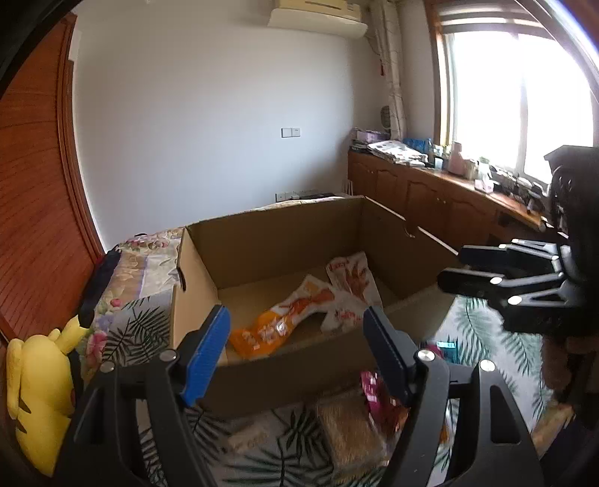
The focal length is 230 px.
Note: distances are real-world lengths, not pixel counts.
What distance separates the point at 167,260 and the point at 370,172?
1.717 m

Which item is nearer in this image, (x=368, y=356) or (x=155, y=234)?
(x=368, y=356)

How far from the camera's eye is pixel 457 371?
61 millimetres

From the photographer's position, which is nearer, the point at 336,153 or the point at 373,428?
the point at 373,428

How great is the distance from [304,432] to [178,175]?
1965mm

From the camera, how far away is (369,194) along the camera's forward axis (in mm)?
1972

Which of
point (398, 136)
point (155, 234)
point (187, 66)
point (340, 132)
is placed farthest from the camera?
point (340, 132)

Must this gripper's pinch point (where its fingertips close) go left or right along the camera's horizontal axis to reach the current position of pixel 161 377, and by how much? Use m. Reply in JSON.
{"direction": "left", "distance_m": 0.046}

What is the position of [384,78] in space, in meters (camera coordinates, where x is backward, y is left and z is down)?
(-1.780, -0.897, -1.769)

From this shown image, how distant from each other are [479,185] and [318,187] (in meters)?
1.494

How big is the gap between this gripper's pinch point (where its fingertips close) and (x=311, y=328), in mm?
184

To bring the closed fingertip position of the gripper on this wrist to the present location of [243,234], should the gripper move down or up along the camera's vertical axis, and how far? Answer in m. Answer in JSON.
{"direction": "up", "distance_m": 0.057}

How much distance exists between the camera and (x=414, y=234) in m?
0.293

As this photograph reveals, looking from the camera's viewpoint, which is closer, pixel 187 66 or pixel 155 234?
pixel 155 234

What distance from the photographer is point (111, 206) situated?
1.511m

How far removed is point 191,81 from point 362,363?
202.6cm

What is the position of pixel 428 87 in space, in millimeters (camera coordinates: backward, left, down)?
(-1317, -1085, -1343)

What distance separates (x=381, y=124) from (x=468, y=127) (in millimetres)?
994

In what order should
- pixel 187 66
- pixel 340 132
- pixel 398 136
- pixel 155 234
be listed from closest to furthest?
pixel 155 234 < pixel 187 66 < pixel 398 136 < pixel 340 132

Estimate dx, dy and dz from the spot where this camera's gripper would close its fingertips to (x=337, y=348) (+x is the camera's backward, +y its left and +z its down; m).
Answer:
(-0.031, -0.030, 0.041)

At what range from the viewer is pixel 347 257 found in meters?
0.411

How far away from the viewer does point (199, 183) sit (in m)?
1.774

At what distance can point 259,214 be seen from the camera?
33.6 cm

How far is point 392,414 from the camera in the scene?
0.167 meters

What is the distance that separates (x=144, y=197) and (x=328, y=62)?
2.028 metres

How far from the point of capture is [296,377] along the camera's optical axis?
0.541 ft

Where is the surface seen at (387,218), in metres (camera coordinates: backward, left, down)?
(-0.339, -0.140, -0.048)
